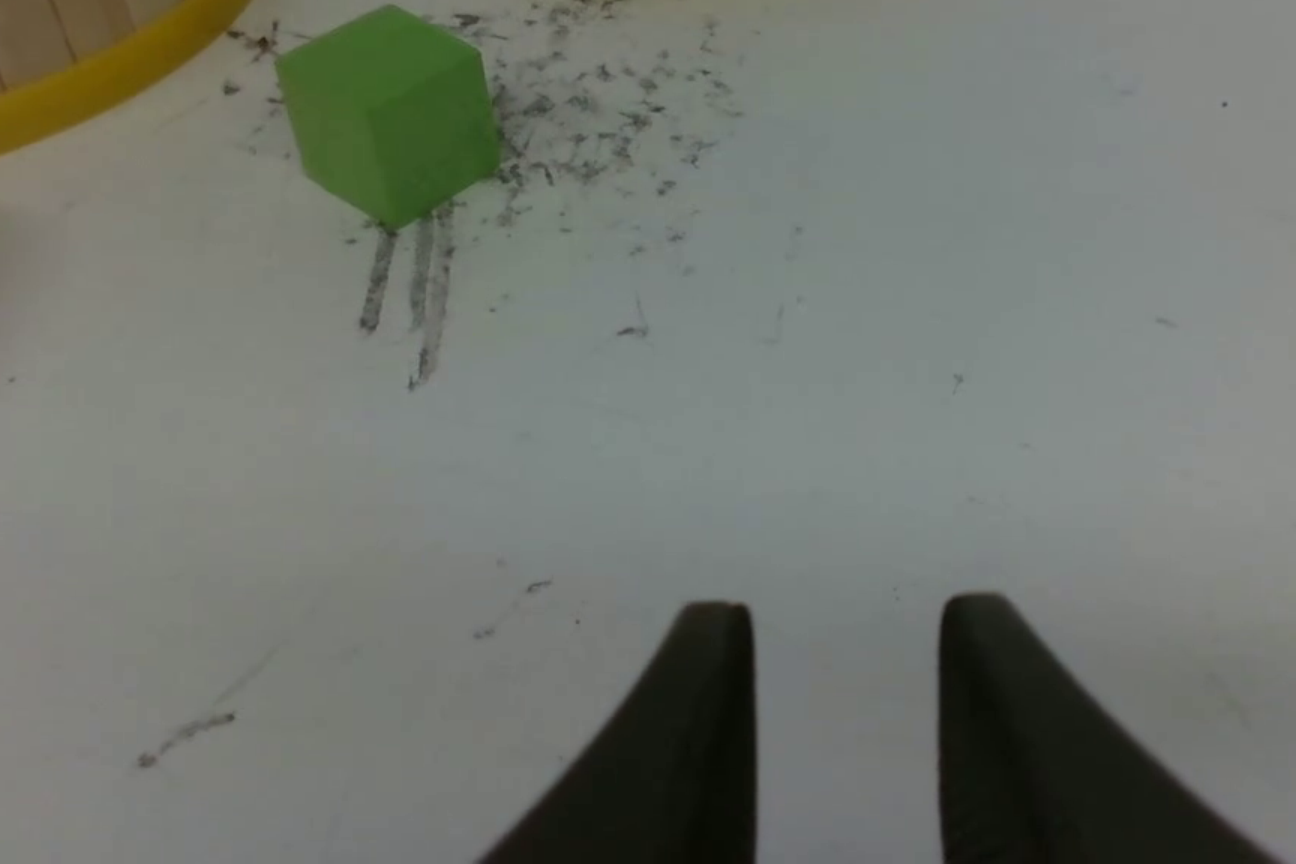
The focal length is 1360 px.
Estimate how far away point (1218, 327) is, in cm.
30.9
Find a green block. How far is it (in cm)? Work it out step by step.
Location: (383, 86)
Opposite edges: (348, 22), (437, 206)
Apparent size = √((437 - 348)² + (206 - 22)²) = 204 px
True size ≈ 4.8 cm
Depth = focal length · true size / apparent size = 1360 · 4.8 / 204 = 32.0 cm
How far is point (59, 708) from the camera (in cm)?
23.5
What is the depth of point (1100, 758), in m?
0.09
